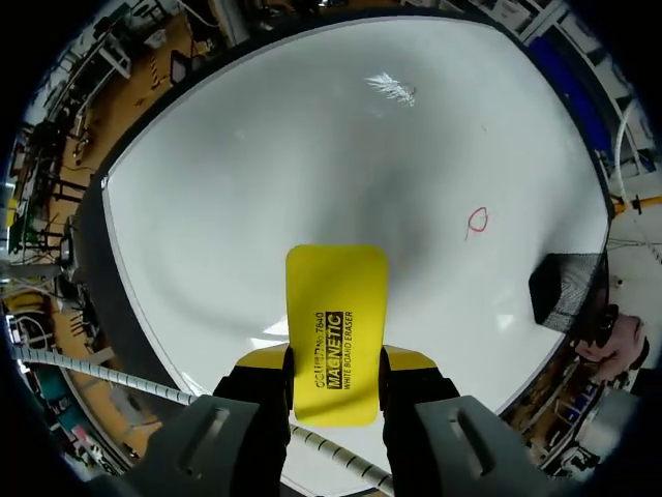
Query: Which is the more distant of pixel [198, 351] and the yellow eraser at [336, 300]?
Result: Pixel [198, 351].
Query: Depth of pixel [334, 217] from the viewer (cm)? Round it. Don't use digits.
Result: Seventeen centimetres.
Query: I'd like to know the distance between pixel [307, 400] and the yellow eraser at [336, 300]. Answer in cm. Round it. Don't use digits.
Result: Six centimetres.
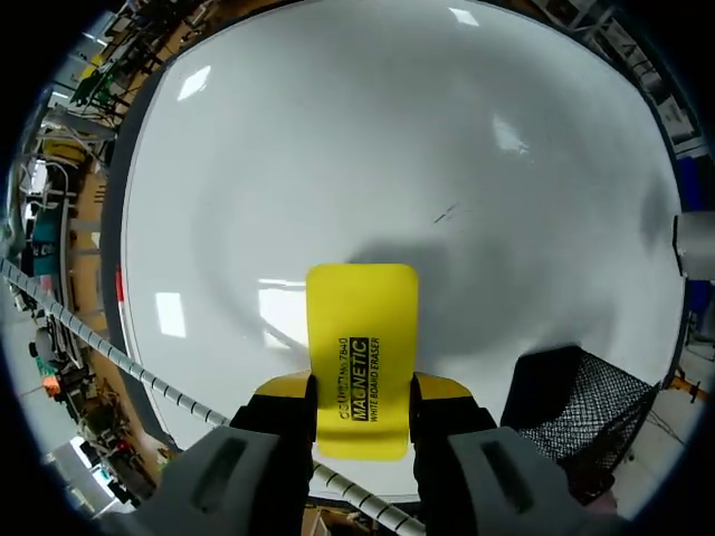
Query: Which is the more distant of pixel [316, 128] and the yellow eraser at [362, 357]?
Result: Pixel [316, 128].
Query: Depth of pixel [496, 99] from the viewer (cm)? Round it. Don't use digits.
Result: Thirteen centimetres.
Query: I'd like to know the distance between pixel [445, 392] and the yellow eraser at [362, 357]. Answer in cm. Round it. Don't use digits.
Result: Four centimetres.
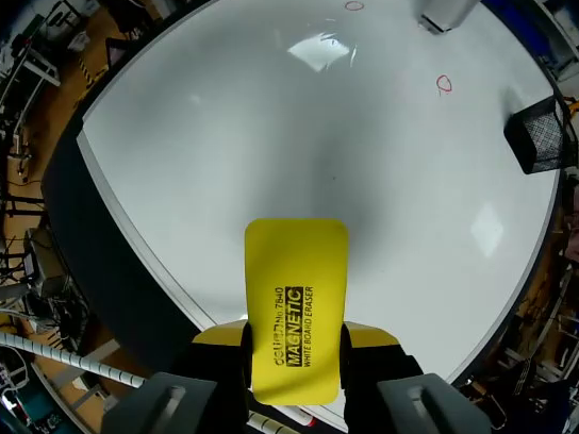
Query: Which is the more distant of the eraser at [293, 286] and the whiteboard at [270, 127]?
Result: The whiteboard.
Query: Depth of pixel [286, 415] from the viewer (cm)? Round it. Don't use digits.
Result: Seventeen centimetres.
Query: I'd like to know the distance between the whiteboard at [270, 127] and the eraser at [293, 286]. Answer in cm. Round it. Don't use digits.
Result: Fourteen centimetres.
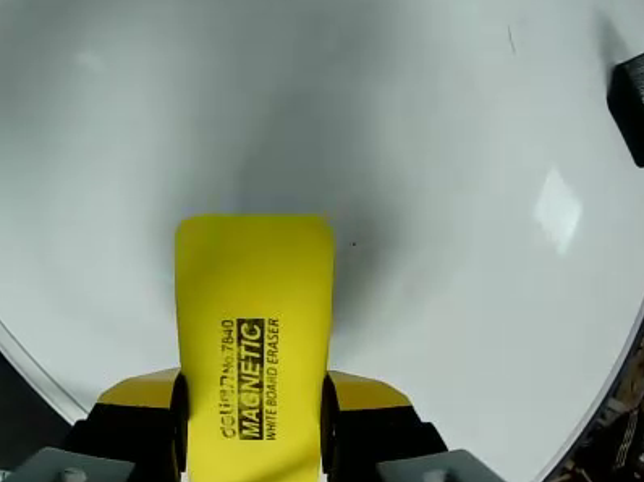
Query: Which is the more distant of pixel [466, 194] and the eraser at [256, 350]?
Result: Pixel [466, 194].
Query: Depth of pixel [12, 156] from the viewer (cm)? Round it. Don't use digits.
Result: Twelve centimetres.
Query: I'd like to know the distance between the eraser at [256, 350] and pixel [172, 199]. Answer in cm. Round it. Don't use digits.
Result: Eight centimetres.
